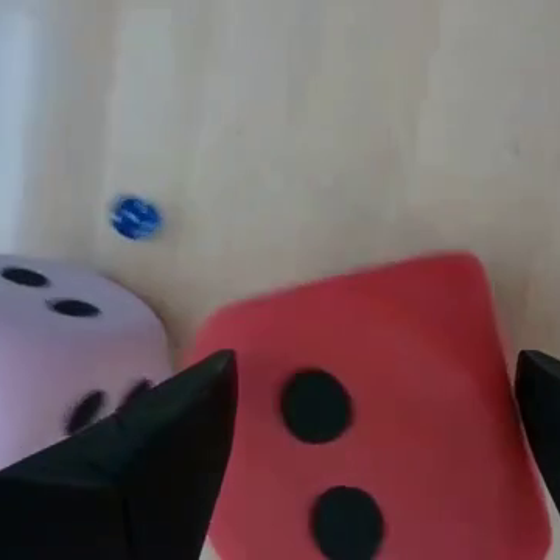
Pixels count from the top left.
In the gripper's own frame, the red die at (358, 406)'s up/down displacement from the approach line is 0.3 in down.
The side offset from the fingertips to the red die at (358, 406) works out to 0.1 in left.
